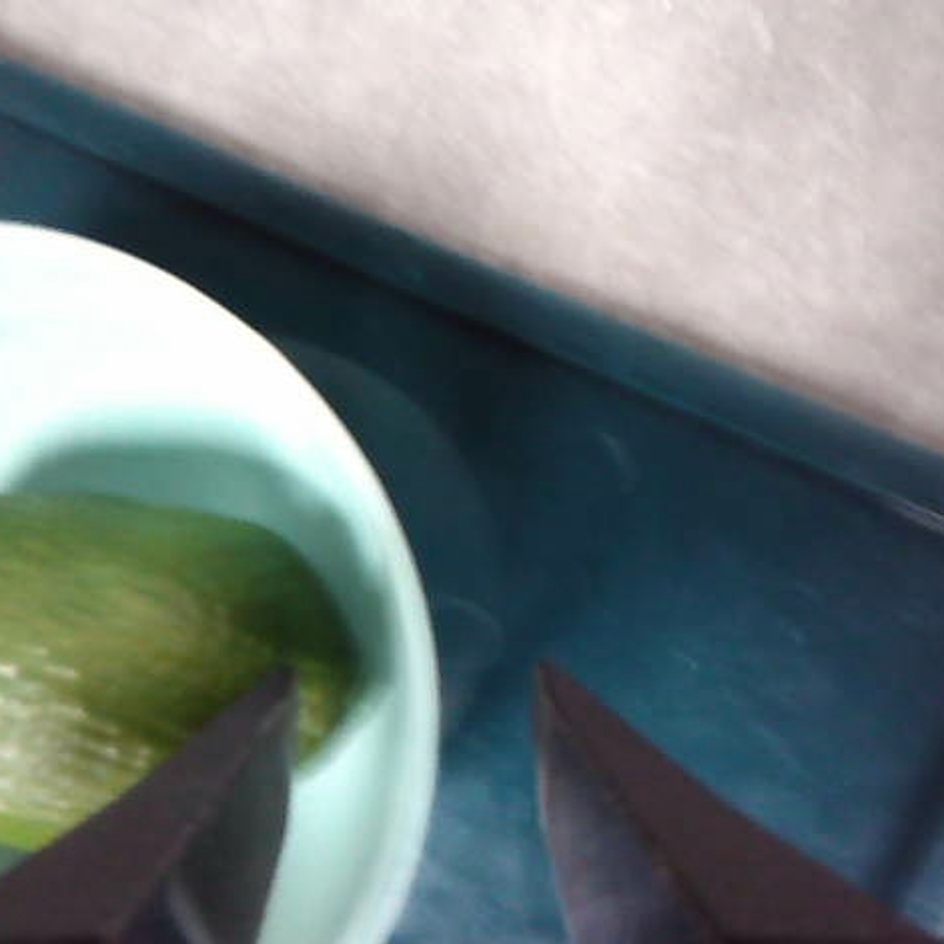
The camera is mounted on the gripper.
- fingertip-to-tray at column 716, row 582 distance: 2.4 inches.
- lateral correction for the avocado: Left.
